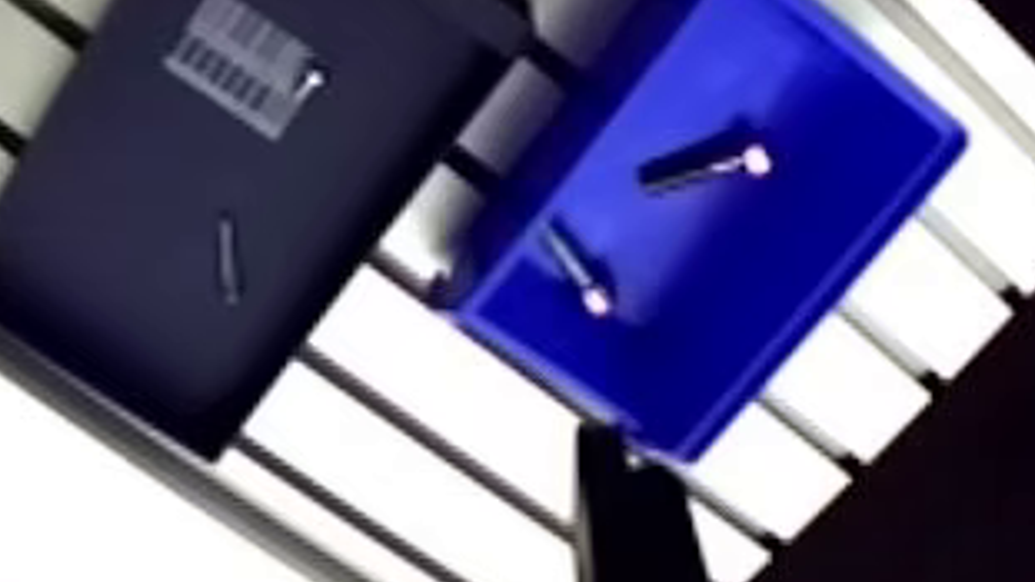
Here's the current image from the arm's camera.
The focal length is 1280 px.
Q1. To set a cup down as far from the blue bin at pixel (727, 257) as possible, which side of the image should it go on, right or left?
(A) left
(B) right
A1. (A)

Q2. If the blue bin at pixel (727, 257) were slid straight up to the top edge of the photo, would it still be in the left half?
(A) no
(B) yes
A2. (A)

